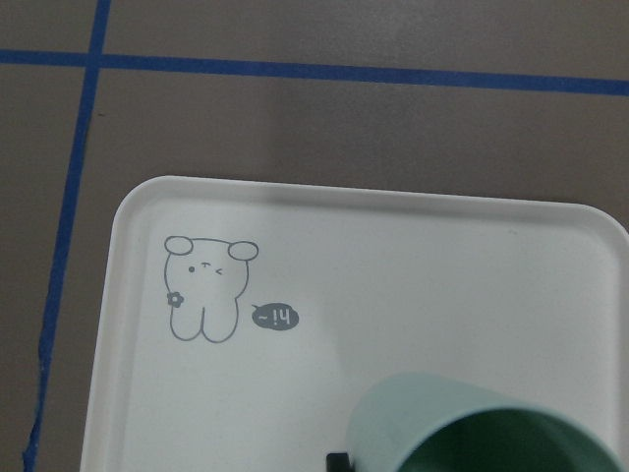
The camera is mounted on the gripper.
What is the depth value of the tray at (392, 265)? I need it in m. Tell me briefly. Looks like 0.274 m.
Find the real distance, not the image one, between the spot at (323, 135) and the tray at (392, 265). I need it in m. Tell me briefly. That's roughly 0.094 m.
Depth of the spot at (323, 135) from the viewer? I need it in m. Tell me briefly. About 0.290 m.
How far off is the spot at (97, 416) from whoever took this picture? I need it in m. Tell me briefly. I'd estimate 0.272 m.
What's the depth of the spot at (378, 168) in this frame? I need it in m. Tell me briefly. About 0.285 m.
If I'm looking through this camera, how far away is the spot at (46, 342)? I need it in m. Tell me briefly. Close to 0.288 m.
